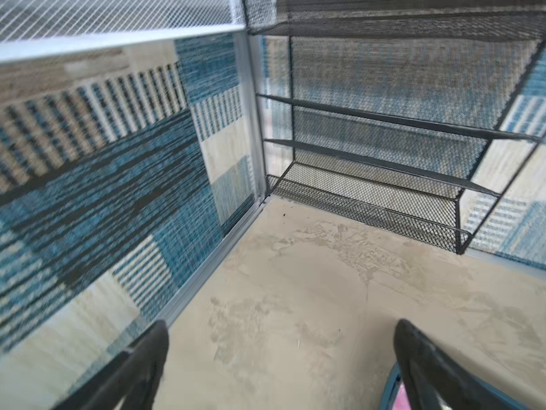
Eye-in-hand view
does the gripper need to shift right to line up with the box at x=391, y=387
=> Yes
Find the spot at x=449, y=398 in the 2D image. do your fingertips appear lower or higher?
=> Higher
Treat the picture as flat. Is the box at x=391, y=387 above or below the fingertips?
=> Below
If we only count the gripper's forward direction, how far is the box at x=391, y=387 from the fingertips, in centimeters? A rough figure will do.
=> Roughly 8 cm
